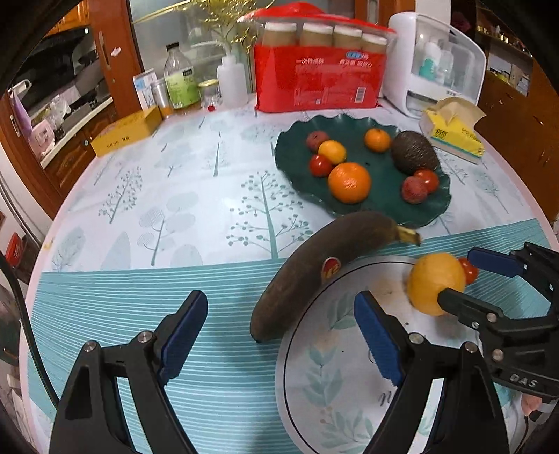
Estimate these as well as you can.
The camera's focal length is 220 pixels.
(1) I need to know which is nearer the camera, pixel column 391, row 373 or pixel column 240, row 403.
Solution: pixel column 391, row 373
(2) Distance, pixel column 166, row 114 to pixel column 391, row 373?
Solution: 0.617m
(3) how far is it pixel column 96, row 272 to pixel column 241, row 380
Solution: 0.212m
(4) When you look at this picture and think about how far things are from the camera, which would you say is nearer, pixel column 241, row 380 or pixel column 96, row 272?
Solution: pixel column 241, row 380
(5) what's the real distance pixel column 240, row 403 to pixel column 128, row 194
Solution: 0.309m
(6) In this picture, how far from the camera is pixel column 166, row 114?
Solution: 0.430m
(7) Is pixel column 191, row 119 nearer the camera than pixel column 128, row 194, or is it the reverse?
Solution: pixel column 128, row 194
